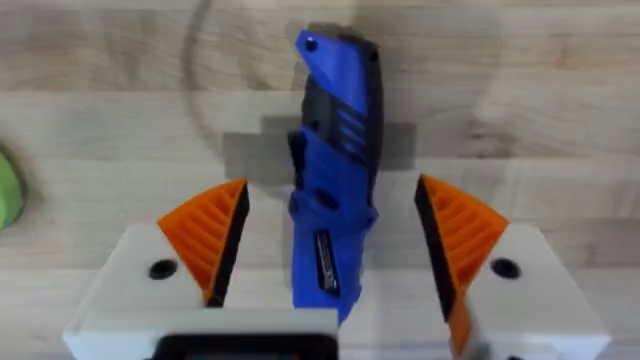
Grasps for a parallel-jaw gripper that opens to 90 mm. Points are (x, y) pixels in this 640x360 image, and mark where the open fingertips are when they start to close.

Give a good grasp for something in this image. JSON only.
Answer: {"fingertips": [[273, 177], [390, 178]]}

